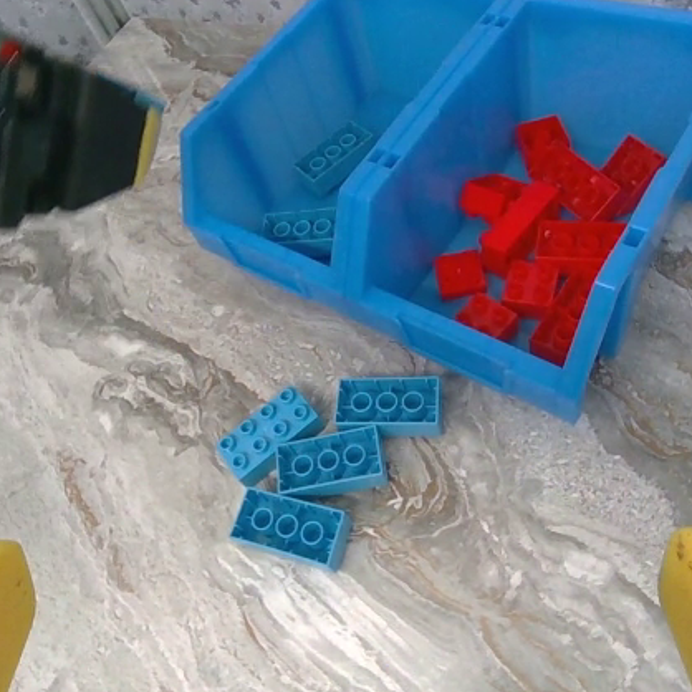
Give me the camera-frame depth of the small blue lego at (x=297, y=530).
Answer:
36.7 centimetres.
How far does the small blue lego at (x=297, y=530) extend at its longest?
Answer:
6.7 centimetres.
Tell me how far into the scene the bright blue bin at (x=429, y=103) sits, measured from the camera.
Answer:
39.8 centimetres.
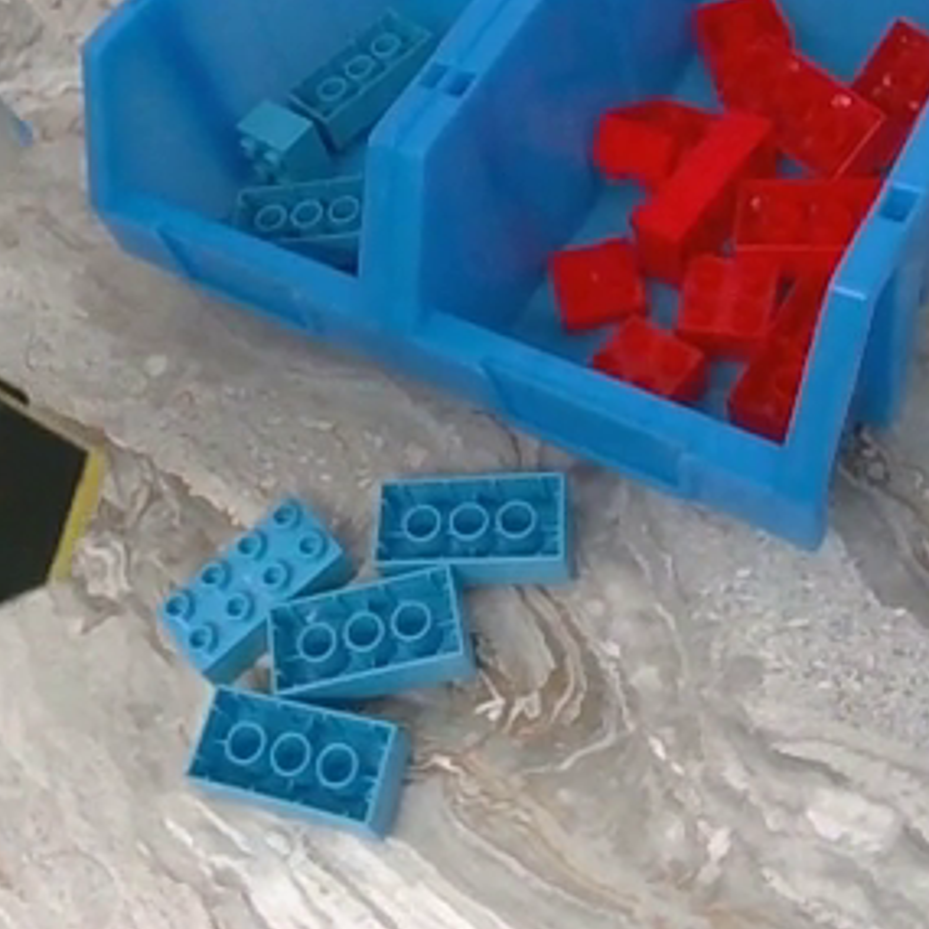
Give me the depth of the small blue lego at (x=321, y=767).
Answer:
39.1 centimetres.
